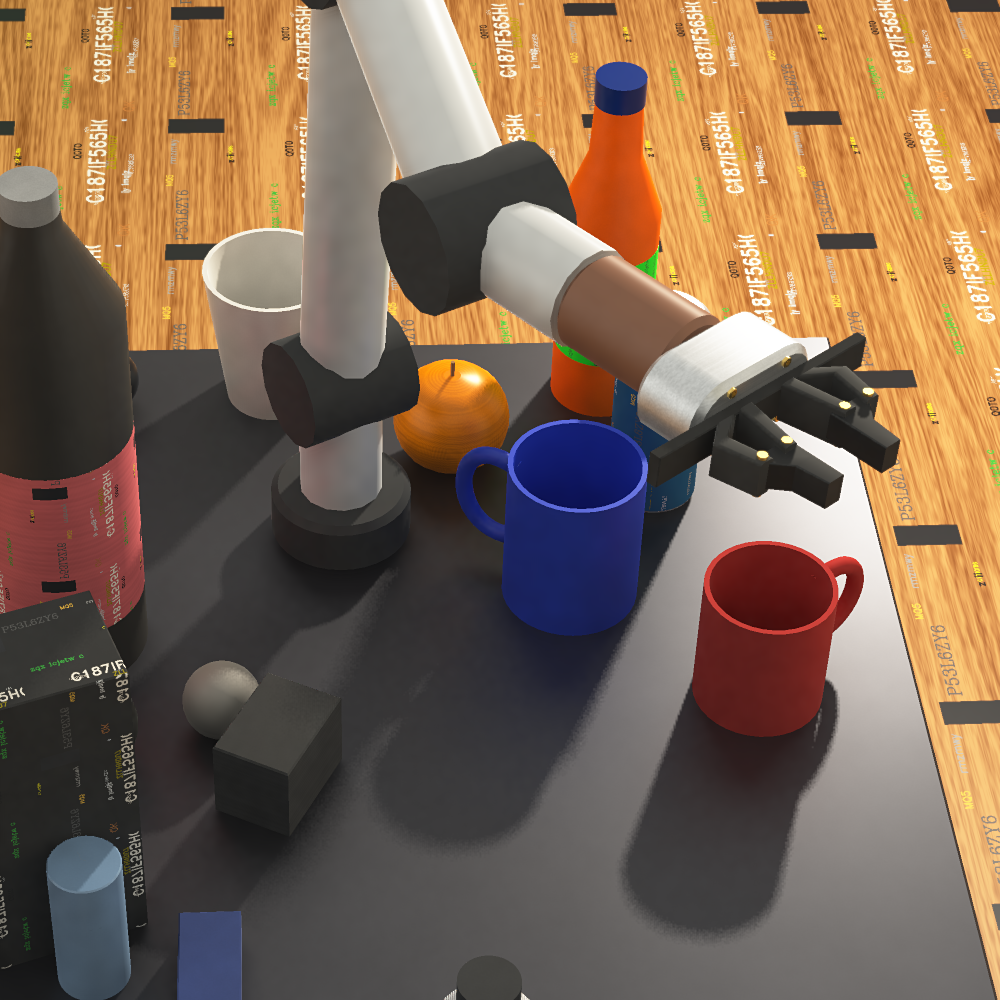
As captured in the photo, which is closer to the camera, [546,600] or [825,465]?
[825,465]

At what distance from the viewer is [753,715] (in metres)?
1.531

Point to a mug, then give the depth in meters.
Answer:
(564, 546), 1.549 meters

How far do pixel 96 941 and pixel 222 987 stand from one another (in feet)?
0.217

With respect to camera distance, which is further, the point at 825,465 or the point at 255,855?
the point at 255,855

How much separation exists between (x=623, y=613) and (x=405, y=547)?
0.138 meters

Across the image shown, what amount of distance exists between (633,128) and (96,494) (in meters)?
0.388

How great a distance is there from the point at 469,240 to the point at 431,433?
44.0cm

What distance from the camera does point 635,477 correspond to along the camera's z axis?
1.583m

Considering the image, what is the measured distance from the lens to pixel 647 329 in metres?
1.175

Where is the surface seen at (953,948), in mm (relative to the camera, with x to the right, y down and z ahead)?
(233, 230, 1436)

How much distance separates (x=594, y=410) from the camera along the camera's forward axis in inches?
68.32

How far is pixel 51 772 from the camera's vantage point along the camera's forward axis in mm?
1327

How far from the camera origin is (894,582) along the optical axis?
8.342 ft

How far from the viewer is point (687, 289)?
2854mm

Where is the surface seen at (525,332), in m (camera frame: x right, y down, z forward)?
(0.025, -0.167, 2.793)

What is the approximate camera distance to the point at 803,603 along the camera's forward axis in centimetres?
155.7
